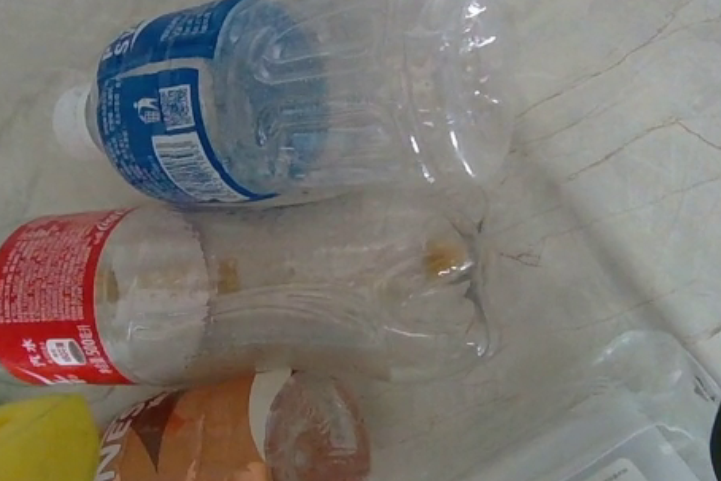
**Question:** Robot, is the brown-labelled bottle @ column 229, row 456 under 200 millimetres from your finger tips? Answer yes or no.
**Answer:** Yes.

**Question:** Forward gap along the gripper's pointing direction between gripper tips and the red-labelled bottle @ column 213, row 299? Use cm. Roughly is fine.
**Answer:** 10 centimetres.

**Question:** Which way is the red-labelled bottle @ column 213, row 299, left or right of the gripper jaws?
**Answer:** Left.

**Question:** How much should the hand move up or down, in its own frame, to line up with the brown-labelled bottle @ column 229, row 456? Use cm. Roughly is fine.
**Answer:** Down: 8 centimetres.

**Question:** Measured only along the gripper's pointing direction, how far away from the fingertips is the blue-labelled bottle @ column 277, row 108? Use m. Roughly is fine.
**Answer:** 0.09 metres.

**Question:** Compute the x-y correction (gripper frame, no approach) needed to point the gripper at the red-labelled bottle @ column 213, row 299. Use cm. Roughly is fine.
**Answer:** Left: 6 centimetres / down: 5 centimetres.

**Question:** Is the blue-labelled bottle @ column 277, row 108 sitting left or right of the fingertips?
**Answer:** Left.

